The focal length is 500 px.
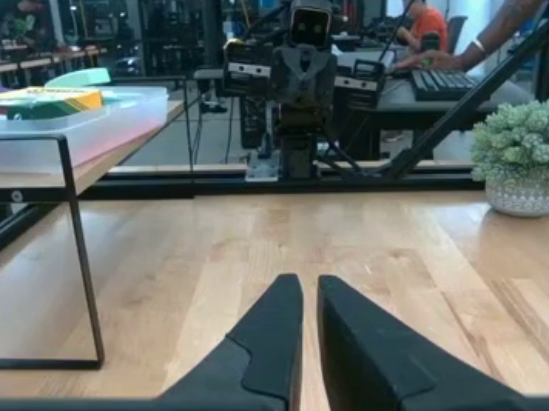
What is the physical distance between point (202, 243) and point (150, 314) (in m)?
0.15

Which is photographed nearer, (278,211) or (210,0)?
(278,211)

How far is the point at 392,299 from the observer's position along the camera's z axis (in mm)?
444

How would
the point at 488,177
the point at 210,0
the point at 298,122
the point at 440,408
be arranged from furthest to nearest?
the point at 210,0 → the point at 298,122 → the point at 488,177 → the point at 440,408

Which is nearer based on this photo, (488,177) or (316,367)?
(316,367)

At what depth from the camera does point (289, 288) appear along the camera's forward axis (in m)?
0.10

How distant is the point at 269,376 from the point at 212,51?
1218 millimetres

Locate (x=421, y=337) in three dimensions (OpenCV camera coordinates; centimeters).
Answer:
(2.2, 2.0, 7.5)

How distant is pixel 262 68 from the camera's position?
583 mm

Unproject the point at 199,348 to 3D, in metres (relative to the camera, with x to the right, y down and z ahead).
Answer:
(-0.058, 0.110, 0.381)

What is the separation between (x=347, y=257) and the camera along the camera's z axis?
0.52 meters

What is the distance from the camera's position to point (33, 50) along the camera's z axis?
4.22 metres

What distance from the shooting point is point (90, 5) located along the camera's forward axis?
13.603 ft

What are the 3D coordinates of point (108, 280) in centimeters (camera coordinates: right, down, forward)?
(-16.3, 7.4, 48.6)

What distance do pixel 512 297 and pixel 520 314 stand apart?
0.03 metres

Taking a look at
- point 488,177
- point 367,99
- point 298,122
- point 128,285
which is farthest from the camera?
point 298,122

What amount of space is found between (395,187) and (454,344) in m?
0.39

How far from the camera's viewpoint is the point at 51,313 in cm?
43.3

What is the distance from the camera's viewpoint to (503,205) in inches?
25.06

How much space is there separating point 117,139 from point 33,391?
0.714 feet

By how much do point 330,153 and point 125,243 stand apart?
1.304 feet

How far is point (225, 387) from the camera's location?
0.198 ft

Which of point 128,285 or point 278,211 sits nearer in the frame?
point 128,285
